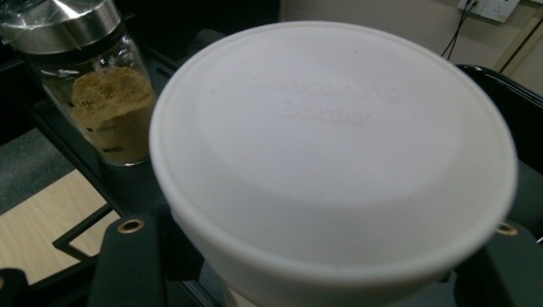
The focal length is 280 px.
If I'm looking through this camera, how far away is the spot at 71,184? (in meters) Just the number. 0.565
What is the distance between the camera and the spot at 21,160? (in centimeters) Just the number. 127.0
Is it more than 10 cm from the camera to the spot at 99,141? yes
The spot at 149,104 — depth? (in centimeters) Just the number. 18.8
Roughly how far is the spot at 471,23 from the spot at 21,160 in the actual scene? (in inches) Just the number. 89.7
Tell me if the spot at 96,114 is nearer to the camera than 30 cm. yes
